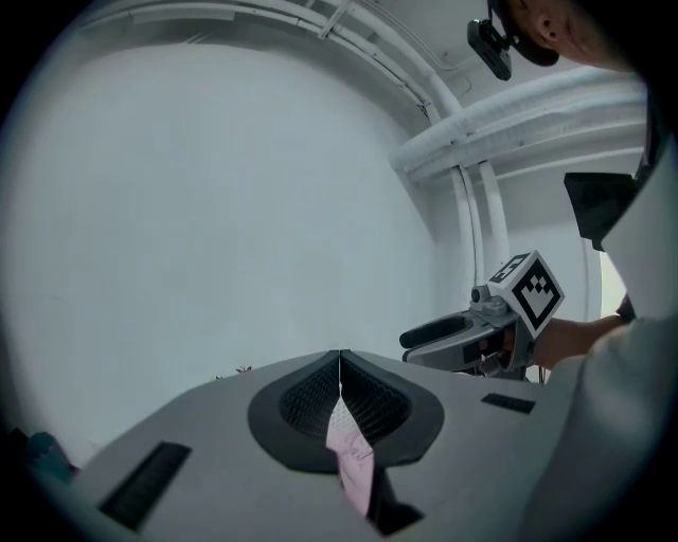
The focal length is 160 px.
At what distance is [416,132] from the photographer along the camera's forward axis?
113.2cm

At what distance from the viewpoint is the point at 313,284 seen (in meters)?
0.596

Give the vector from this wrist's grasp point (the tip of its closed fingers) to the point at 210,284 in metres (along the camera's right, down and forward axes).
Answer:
(-0.397, -0.020, 0.301)

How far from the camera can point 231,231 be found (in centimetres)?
44.9

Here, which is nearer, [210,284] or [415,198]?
[210,284]

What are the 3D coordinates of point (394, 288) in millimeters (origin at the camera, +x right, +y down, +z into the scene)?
(311, 84, 851)

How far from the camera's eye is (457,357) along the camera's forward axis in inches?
5.11

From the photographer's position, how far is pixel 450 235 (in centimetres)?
107.3

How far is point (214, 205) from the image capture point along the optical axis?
16.45 inches

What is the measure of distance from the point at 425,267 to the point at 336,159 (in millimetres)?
894

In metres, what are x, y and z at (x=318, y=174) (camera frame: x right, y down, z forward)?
(-0.086, -0.432, 0.626)

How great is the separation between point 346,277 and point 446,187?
1181 millimetres

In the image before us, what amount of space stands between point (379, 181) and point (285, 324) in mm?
888

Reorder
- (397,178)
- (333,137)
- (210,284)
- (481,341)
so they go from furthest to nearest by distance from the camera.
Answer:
(397,178), (333,137), (210,284), (481,341)

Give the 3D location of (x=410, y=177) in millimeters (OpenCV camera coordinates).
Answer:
(537, -716, 1025)

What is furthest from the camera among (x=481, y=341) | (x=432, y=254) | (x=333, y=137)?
(x=432, y=254)

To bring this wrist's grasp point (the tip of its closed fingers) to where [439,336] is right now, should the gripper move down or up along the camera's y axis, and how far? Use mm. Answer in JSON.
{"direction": "down", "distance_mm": 40}

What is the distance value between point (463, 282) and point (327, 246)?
2.680 feet

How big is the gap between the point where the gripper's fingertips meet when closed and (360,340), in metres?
0.660

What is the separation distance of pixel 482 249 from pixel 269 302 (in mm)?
1106

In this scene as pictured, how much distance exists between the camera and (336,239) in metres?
0.662

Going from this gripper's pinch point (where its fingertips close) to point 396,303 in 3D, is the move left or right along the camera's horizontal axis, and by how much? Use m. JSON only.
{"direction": "right", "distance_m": 0.320}

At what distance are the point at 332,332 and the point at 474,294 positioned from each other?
21.14 inches

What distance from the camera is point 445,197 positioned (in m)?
1.086

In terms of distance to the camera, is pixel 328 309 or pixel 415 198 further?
pixel 415 198

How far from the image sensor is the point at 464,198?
31.35 inches

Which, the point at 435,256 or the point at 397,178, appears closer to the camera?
the point at 397,178
